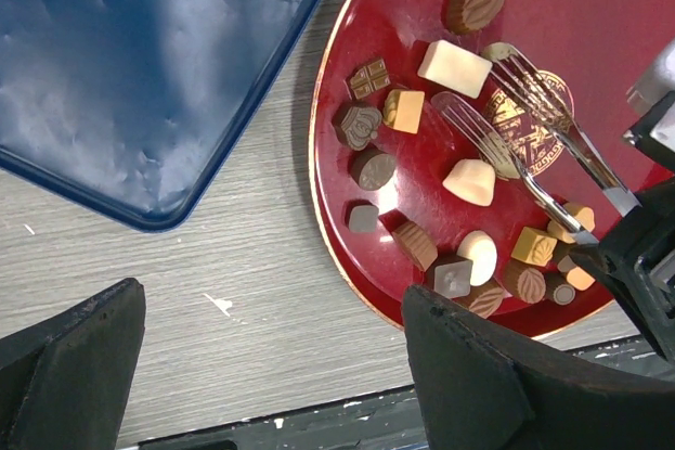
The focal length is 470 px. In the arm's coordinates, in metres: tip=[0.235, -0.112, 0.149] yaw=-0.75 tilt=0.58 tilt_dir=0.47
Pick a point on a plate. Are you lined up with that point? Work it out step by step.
Plate: at (621, 35)
Spot straight below the gripper: (222, 187)
Gap right in the image ≈ 0.251 m
Gap up in the image ≈ 0.088 m
Image right, in the arm's axes = (cos(yaw), sin(yaw)) = (cos(-0.75), sin(-0.75)) = (0.732, -0.682)
Image up, in the arm's axes = (-sin(yaw), cos(yaw)) = (0.682, 0.732)
Move = gap right × image right + gap up × image up = 0.251 × (0.732, -0.682) + 0.088 × (0.682, 0.732) = (0.244, -0.107) m
Goal = tip + move = (0.235, -0.112) + (0.244, -0.107) = (0.479, -0.219) m
Length of the move = √(0.244² + (-0.107)²) = 0.266 m
Lined up (within 0.02 m)? 0.266 ≥ 0.02, so no
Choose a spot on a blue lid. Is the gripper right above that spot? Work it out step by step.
Blue lid: at (69, 77)
Spot straight below the gripper: (222, 187)
Gap right in the image ≈ -0.076 m
Gap up in the image ≈ 0.062 m
Image right, in the arm's axes = (cos(yaw), sin(yaw)) = (cos(-0.75), sin(-0.75)) = (0.732, -0.682)
Image up, in the arm's axes = (-sin(yaw), cos(yaw)) = (0.682, 0.732)
Move = gap right × image right + gap up × image up = -0.076 × (0.732, -0.682) + 0.062 × (0.682, 0.732) = (-0.013, 0.097) m
Goal = tip + move = (0.235, -0.112) + (-0.013, 0.097) = (0.222, -0.015) m
Length of the move = √((-0.013)² + 0.097²) = 0.098 m
Lined up (within 0.02 m)? 0.098 ≥ 0.02, so no
